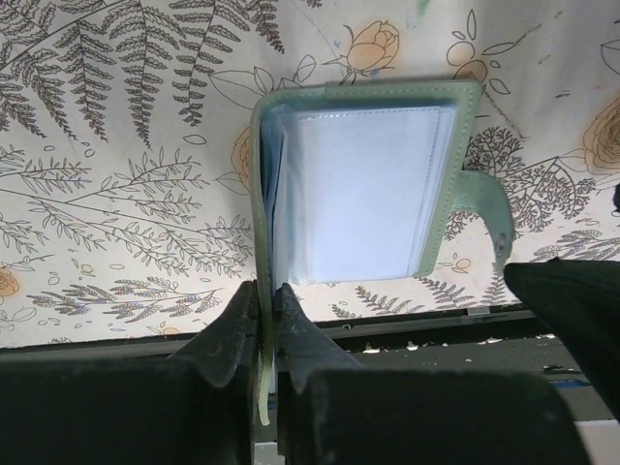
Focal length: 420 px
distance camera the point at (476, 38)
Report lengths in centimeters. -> I'd estimate 15.3 cm.
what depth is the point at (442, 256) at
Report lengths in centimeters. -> About 22.3 cm from the camera.
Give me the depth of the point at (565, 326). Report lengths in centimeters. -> The point at (565, 326) sits about 14.5 cm away.
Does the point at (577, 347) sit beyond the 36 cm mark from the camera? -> no
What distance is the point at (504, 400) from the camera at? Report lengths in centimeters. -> Close to 3.3 cm.
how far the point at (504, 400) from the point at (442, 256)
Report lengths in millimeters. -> approx 197 mm
